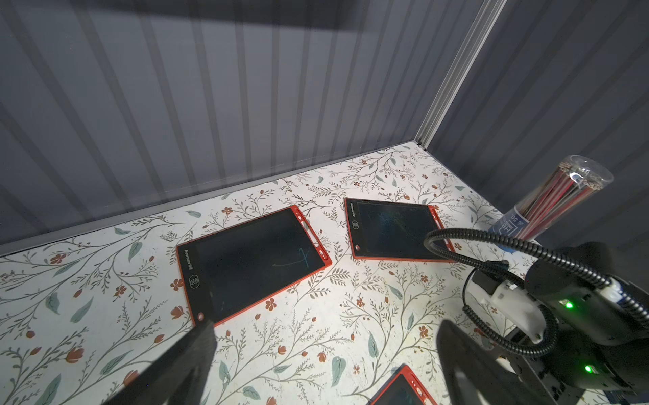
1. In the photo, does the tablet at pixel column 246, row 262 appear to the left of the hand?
yes
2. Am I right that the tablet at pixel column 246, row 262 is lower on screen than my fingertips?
no
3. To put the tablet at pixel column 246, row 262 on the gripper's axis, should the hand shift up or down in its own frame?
down
